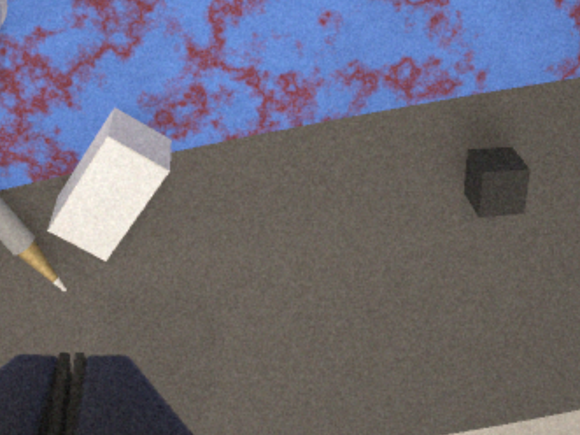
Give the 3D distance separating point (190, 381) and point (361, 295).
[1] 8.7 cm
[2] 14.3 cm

[2] 14.3 cm

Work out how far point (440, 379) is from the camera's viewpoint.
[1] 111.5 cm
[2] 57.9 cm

[2] 57.9 cm

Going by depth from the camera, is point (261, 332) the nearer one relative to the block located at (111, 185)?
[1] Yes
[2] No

[2] No

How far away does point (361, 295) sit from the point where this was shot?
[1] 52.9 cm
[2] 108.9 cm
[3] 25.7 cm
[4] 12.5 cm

[1] 52.9 cm

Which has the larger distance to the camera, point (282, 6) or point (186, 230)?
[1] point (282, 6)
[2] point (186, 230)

[2] point (186, 230)

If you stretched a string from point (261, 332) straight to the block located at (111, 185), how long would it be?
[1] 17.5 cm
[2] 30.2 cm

[1] 17.5 cm

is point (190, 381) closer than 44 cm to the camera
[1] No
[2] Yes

[1] No

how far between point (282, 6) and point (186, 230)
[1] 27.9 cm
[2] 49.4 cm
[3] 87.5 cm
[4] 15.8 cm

[4] 15.8 cm

